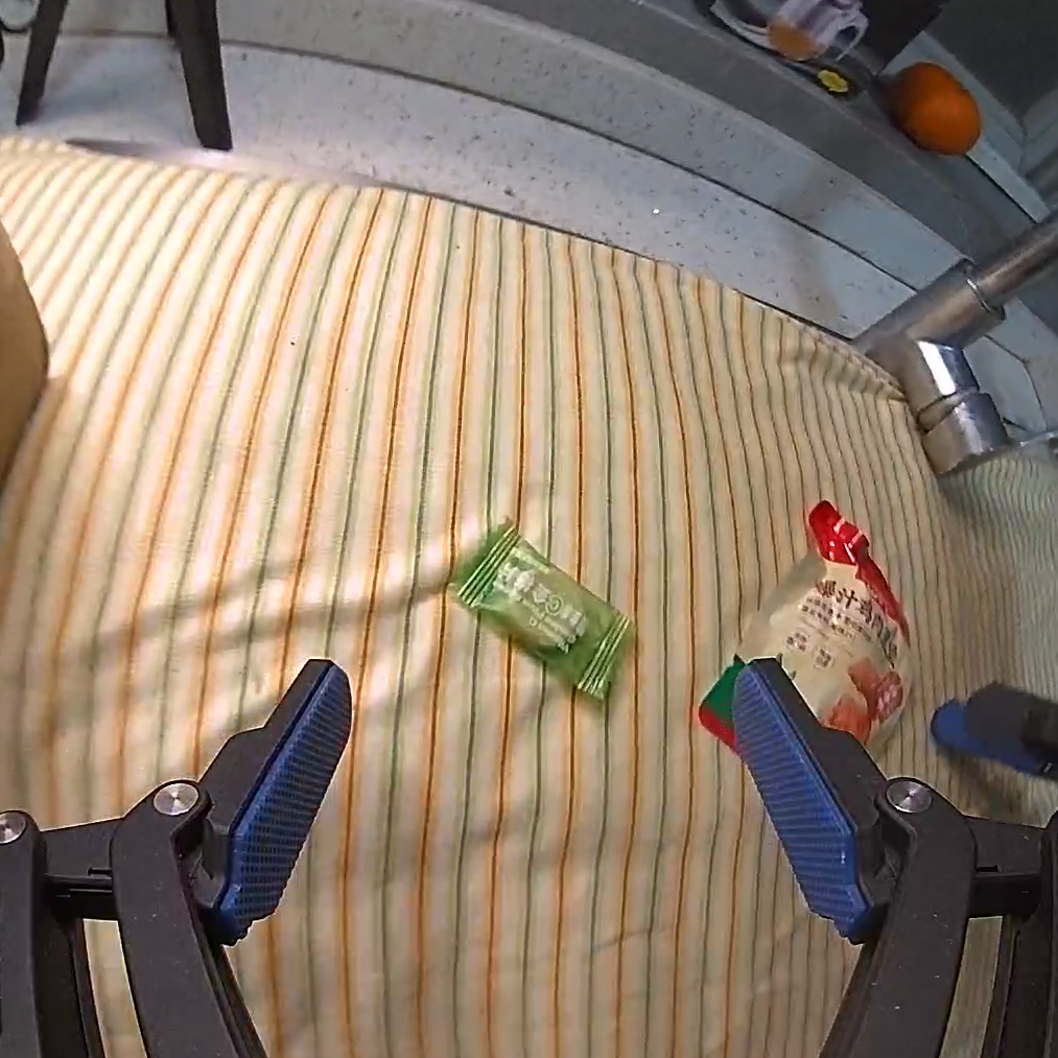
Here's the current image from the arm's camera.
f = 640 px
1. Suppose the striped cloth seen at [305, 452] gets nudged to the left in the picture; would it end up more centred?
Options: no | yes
no
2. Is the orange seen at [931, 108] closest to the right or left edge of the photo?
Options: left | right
right
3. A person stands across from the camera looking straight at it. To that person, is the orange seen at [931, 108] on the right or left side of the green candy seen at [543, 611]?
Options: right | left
left
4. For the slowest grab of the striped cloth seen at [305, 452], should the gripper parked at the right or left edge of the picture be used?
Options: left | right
right
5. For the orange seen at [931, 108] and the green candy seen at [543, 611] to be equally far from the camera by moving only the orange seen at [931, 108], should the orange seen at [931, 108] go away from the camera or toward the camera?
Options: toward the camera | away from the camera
toward the camera
